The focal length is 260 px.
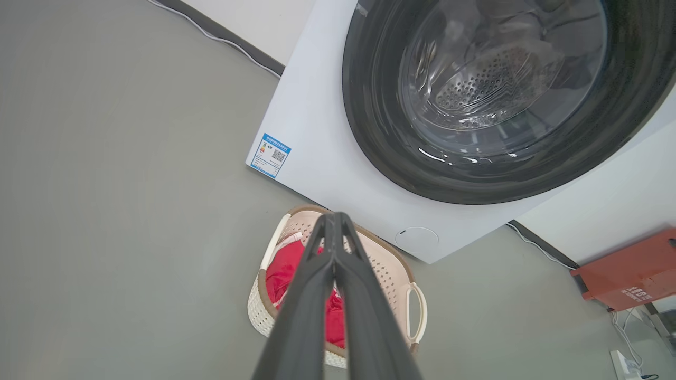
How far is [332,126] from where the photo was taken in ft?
1.80

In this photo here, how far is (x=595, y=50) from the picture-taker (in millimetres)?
374

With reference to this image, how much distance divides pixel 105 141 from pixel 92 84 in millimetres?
193

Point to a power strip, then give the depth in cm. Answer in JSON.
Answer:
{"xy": [623, 363], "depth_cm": 116.3}

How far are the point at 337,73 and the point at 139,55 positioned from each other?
67.3 centimetres

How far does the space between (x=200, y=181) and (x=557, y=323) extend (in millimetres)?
1465

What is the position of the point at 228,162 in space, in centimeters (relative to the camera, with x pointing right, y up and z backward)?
(-28.5, 10.3, -69.1)

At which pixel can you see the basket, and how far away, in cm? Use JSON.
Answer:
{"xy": [384, 264], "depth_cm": 58.1}

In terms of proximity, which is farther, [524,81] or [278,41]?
[278,41]

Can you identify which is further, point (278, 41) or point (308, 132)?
point (278, 41)

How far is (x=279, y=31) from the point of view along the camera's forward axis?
1019mm

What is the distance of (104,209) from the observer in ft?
1.55

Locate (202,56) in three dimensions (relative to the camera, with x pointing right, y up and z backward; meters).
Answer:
(-0.474, 0.510, -0.909)

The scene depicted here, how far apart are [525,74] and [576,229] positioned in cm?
134.3

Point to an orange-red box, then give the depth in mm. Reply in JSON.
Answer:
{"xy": [629, 269], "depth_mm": 1344}

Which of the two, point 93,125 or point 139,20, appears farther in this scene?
point 139,20

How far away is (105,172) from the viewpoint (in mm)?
513

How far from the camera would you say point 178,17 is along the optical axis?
98.7cm

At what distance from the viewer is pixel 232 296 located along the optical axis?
50.0 cm

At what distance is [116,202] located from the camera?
492mm
